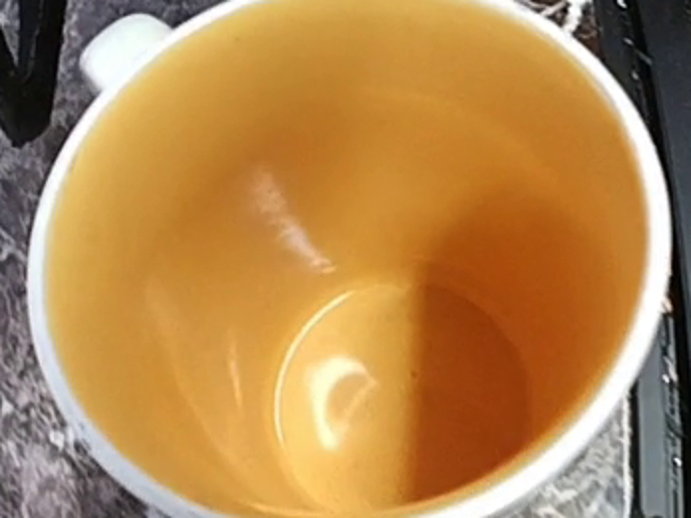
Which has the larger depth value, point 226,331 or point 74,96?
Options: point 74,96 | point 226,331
point 74,96

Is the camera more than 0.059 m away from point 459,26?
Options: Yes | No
Yes

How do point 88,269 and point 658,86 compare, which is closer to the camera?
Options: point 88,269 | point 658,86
point 88,269

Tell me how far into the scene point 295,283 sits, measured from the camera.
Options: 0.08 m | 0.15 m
0.15 m

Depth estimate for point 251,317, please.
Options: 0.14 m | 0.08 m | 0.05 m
0.14 m

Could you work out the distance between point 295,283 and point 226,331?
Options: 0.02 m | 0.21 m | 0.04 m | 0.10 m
0.02 m

